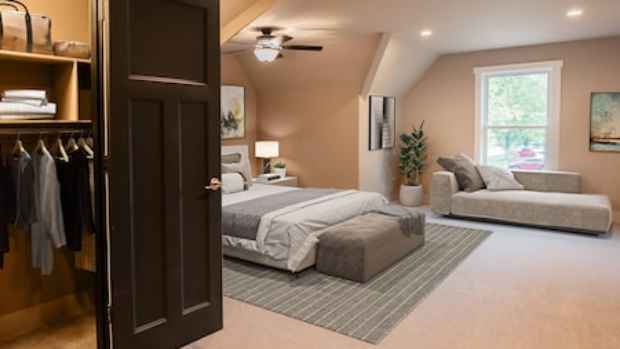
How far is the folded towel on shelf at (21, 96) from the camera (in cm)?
259.8
